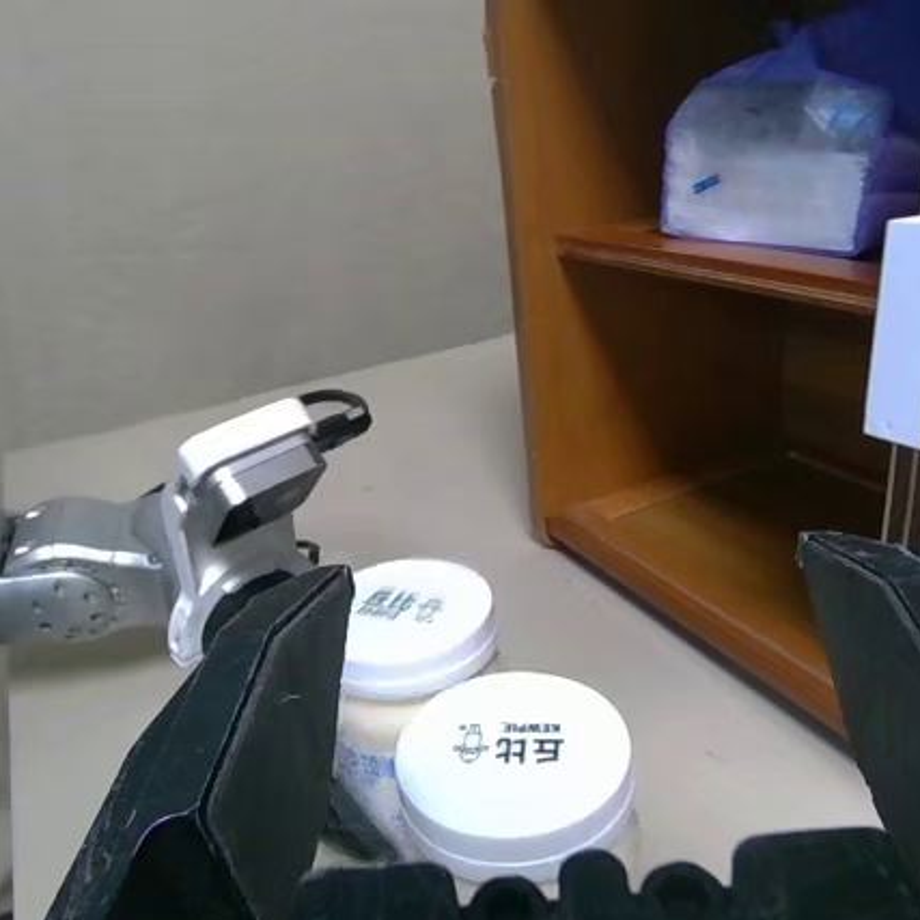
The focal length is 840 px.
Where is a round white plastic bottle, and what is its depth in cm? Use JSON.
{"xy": [516, 759], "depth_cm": 18.1}
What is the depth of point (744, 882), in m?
0.061
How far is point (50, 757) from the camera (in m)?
0.317
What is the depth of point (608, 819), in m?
0.168
